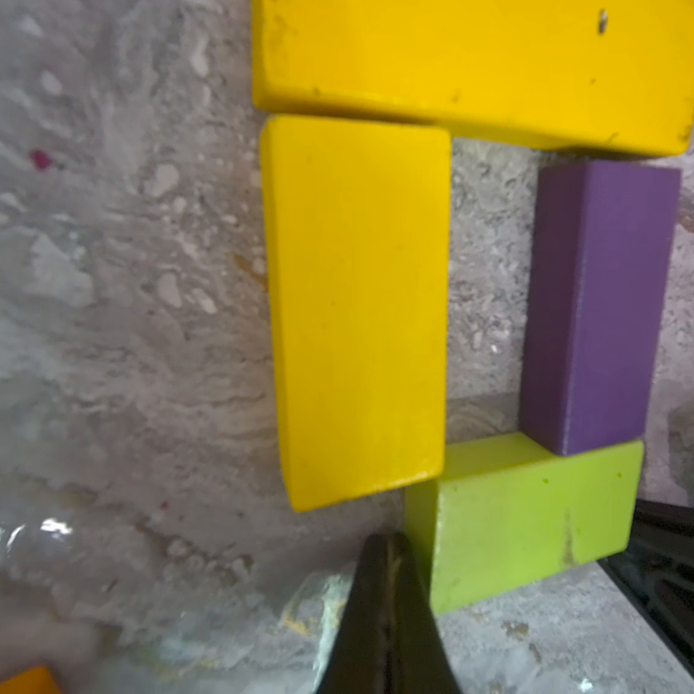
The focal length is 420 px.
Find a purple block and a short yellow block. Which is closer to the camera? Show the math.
Purple block: pixel (607, 207), depth ≈ 8.5 cm
Short yellow block: pixel (356, 179), depth ≈ 6.5 cm
Depths: 6.5 < 8.5
Closer: short yellow block
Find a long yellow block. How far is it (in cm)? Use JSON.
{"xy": [541, 51], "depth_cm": 7.2}
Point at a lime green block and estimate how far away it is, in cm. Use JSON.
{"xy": [521, 513], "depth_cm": 9.2}
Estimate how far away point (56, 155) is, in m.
0.062
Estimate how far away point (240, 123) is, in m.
0.070
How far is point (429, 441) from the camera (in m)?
0.079
